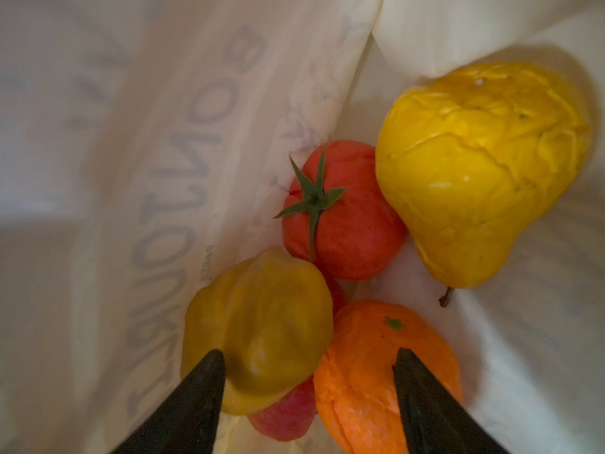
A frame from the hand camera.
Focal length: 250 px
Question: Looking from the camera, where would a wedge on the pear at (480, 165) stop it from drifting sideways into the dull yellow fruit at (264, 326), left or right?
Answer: left

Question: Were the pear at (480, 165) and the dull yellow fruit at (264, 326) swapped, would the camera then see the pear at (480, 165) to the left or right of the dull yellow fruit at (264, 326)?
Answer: left

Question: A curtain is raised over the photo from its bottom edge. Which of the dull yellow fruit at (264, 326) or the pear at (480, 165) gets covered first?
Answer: the dull yellow fruit

